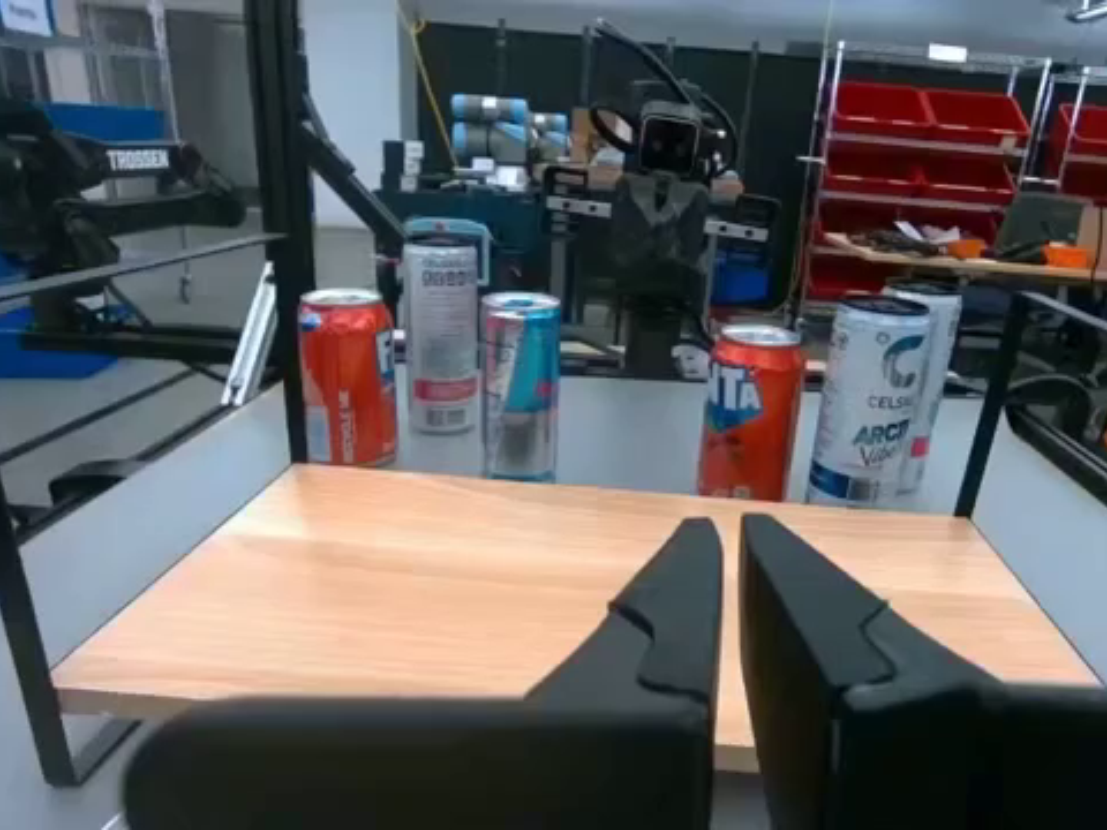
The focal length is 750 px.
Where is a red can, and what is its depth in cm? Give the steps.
Pixel: (344, 323)
Edges: (302, 378), (392, 375)
Span in the image = sqrt((392 - 302)^2 + (378 - 375)^2) = 90 px
Real span ≈ 6.2 cm
Depth = focal length * real span / span in the image = 750 * 6.2 / 90 = 51.7 cm
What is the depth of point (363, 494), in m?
0.419
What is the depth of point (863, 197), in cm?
426.2
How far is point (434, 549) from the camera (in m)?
0.376
